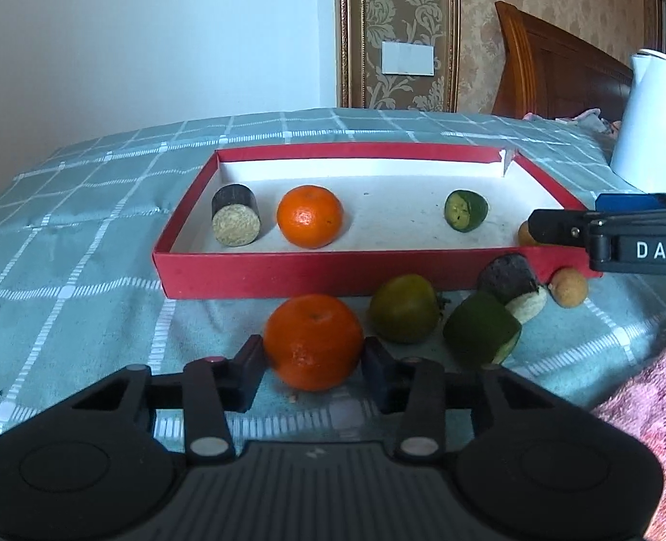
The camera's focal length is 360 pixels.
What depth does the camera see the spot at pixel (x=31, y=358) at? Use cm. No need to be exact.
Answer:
15 cm
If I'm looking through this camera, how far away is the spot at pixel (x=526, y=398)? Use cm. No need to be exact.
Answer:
8 cm
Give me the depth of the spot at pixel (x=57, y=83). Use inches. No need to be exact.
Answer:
22 in
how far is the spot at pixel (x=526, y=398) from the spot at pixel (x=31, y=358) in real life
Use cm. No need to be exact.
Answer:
24 cm
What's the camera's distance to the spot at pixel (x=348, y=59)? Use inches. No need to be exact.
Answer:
29 in
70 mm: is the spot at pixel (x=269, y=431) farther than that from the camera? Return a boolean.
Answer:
true
